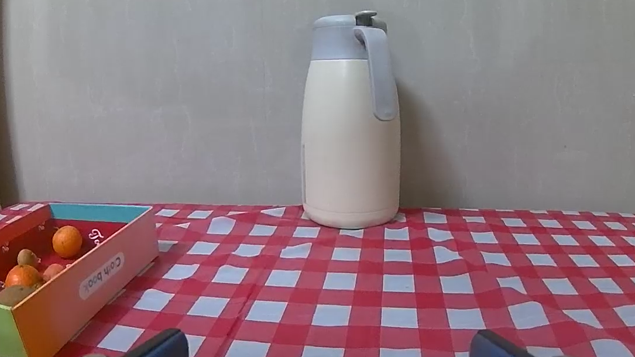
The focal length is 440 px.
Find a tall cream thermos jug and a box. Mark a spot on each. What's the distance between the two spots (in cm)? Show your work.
Tall cream thermos jug: at (349, 106), depth ≈ 49.0 cm
Box: at (30, 330), depth ≈ 25.6 cm
Offset in the image plane ≈ 32.0 cm
Depth offset = 49.0 − 25.6 = 23.4 cm
Distance = √(offset in the image plane² + depth offset²) = √(32.0² + 23.4²) = 39.6 cm
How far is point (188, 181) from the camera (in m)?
0.688
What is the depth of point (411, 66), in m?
0.592
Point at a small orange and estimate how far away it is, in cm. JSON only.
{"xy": [66, 241], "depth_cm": 43.7}
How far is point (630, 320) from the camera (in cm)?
31.5
